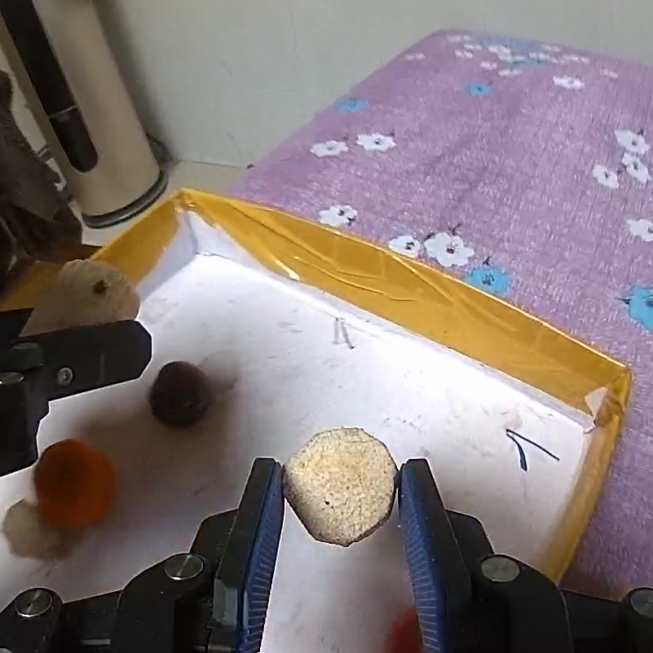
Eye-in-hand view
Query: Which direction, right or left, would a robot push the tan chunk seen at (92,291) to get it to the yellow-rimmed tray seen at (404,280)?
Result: right
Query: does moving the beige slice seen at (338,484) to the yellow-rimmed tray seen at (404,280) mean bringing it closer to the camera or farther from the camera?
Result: farther
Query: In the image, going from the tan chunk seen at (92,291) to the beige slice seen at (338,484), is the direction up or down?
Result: down
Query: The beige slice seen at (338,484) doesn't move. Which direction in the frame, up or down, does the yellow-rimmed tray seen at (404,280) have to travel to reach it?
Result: down
